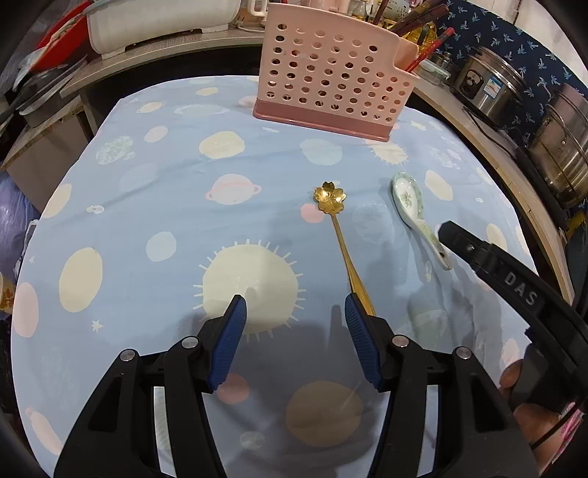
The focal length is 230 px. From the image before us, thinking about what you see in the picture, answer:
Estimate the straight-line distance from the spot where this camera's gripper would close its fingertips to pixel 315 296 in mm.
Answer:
20

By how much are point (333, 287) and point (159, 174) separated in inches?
6.94

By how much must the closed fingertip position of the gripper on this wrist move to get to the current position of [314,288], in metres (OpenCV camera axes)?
(0.013, -0.002, 0.017)

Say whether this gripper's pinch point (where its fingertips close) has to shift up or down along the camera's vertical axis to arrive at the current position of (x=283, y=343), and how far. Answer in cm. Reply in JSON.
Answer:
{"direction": "down", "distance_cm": 2.7}

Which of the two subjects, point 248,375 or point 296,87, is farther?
point 296,87

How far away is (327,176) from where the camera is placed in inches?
8.09

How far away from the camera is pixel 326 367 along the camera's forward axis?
0.121 meters

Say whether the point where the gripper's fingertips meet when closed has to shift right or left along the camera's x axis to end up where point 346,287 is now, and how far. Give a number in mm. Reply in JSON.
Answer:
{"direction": "right", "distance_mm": 35}

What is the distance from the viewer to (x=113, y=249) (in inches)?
5.15

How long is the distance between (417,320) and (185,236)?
18.3 cm

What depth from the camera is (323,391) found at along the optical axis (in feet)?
0.370

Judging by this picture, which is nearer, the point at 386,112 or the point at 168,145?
the point at 168,145

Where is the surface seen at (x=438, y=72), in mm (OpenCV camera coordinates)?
(465, -539, 472)

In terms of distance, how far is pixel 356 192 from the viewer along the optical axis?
0.662 feet

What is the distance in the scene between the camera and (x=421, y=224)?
18.0 cm

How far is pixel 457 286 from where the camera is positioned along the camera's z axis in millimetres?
168

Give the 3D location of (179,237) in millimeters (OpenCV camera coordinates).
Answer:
(-82, -1, 147)

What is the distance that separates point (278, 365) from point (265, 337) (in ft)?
0.061

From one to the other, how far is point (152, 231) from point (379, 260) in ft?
0.576

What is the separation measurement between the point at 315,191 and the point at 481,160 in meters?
0.450

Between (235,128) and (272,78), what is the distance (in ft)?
0.234

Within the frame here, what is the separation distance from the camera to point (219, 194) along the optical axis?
0.567 ft

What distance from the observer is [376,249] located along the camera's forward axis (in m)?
0.173

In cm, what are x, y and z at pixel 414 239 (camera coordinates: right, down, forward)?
(10.9, 0.1, 18.6)

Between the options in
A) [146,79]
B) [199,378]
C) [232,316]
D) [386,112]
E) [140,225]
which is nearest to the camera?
[199,378]

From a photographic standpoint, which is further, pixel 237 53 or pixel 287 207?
pixel 237 53

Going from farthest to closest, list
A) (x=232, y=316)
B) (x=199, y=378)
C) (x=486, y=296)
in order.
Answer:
(x=486, y=296)
(x=232, y=316)
(x=199, y=378)
